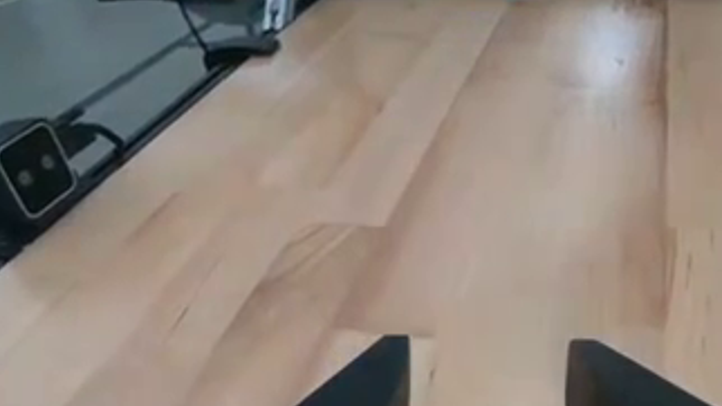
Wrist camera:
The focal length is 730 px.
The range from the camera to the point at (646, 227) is 0.343 meters.
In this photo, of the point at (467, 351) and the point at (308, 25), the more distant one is the point at (308, 25).
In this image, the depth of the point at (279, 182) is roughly 0.435 meters.
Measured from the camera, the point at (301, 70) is 0.579 meters away.
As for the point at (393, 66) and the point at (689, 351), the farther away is the point at (393, 66).
